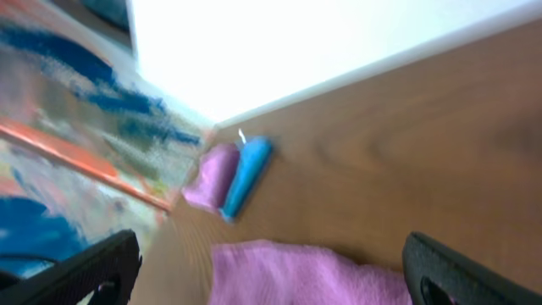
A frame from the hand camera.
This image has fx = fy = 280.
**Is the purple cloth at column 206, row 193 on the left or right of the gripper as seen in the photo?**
left

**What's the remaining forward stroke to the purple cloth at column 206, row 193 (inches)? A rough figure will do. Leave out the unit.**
12

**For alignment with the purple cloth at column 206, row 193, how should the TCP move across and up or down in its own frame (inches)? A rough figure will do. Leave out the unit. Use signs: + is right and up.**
[-4, -7]

